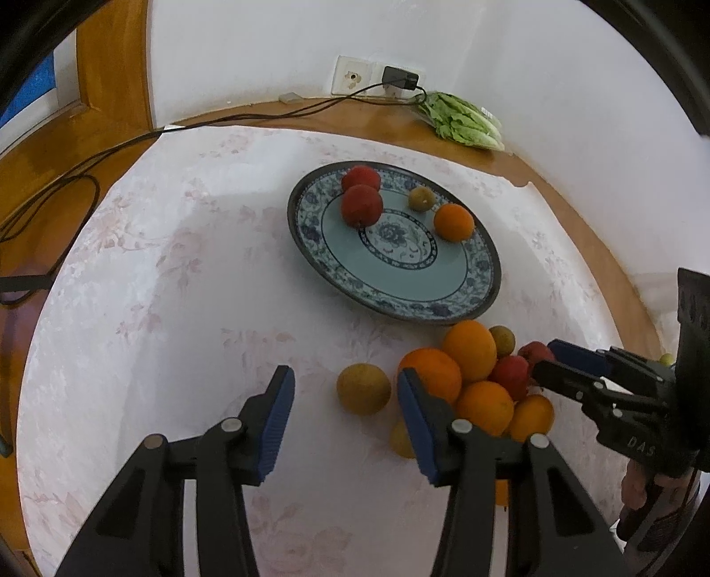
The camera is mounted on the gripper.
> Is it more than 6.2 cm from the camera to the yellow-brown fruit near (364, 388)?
Yes
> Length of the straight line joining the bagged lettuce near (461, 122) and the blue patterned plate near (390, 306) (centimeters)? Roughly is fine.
46
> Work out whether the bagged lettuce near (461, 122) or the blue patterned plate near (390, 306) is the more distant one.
bagged lettuce
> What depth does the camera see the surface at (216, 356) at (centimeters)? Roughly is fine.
13
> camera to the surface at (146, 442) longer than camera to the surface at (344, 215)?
No
